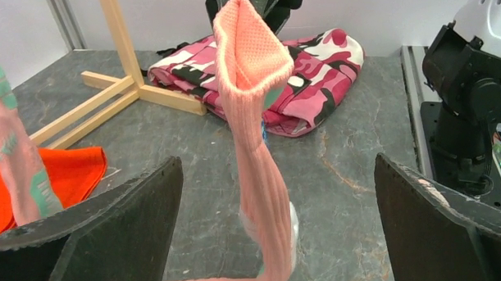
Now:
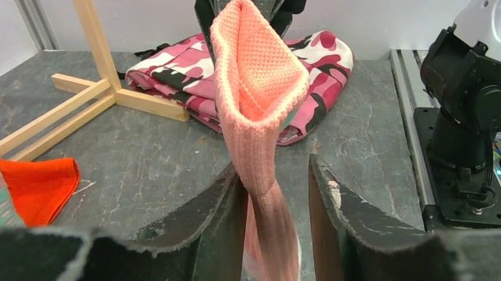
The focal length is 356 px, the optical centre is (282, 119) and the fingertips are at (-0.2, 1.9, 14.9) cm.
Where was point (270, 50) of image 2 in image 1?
[262, 40]
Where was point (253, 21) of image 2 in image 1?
[249, 16]
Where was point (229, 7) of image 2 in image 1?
[228, 4]
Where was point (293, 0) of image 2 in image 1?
out of view
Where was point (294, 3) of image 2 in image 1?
[292, 0]
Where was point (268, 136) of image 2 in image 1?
[255, 101]
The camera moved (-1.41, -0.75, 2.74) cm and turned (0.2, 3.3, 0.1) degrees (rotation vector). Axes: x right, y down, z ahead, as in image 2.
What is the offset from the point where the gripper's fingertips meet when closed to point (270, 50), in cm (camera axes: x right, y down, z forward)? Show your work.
Match in image 1: (262, 40)
Lens distortion: small
With the camera's turn undone = (262, 40) rotated by (-0.2, -3.3, -0.1) degrees = (241, 41)
Disparity in x = 241 - 270 = -29 px
Pixels from centre = 241 - 282 = -41 px
Depth = (focal length × move right - pixels from centre × move ahead) / disparity = (356 × (-1.41) - (-41) × 2.74) / (-29) = (-501.96 - (-112.34)) / (-29) = -389.62 / (-29) = 13.4 cm
Right of the camera = (x - centre x) × depth / focal length = (270 - 282) × 13.4 / 356 = -0.5 cm
Down from the camera = (y - centre y) × depth / focal length = (50 - 119) × 13.4 / 356 = -2.6 cm
From the fingertips = (right, down, depth) - fingertips = (-0.5, -2.6, 13.4) - (-0.2, 1.9, 14.9) = (-0.3, -4.5, -1.5) cm
Is that point where the fingertips would close? no
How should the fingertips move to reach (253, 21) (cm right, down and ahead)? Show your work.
Match in image 1: (249, 16)
Lens distortion: small
With the camera's turn undone = (249, 16) rotated by (-0.2, -3.3, -0.1) degrees = (228, 17)
Disparity in x = 228 - 253 = -25 px
Pixels from centre = 228 - 282 = -54 px
Depth = (focal length × move right - pixels from centre × move ahead) / disparity = (356 × (-1.41) - (-54) × 2.74) / (-25) = (-501.96 - (-147.96)) / (-25) = -354 / (-25) = 14.2 cm
Right of the camera = (x - centre x) × depth / focal length = (253 - 282) × 14.2 / 356 = -1.2 cm
Down from the camera = (y - centre y) × depth / focal length = (21 - 119) × 14.2 / 356 = -3.9 cm
From the fingertips = (right, down, depth) - fingertips = (-1.2, -3.9, 14.2) - (-0.2, 1.9, 14.9) = (-1.0, -5.8, -0.7) cm
Is that point where the fingertips would close? no
